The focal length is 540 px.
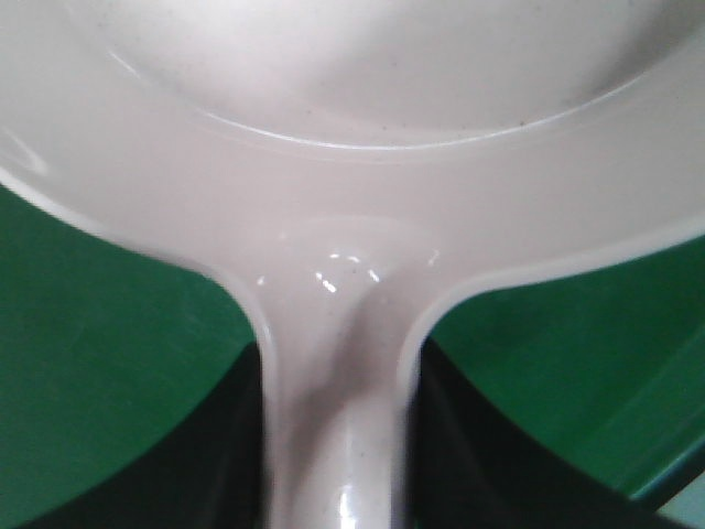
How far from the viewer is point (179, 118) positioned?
0.484 feet

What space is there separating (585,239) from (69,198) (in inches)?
4.22

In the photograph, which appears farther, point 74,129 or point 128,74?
point 128,74

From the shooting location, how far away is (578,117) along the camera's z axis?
4.95 inches

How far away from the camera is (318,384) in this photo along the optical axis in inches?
3.96

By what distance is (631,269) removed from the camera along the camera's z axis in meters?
0.175

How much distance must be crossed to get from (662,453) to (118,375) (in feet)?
0.699

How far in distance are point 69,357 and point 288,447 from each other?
0.190 m

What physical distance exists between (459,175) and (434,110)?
23 mm

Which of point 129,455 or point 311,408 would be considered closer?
point 311,408

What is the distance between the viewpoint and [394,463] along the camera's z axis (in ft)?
0.237

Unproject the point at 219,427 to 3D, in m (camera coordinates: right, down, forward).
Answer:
(-0.017, 0.027, 0.080)

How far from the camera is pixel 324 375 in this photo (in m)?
0.102

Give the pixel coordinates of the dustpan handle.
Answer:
(336,442)

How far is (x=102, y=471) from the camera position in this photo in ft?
0.860

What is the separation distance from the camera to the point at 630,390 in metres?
0.193

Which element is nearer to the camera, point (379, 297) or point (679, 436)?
point (379, 297)

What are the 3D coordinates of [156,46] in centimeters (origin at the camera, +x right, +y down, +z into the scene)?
(-4.8, -5.2, 14.9)
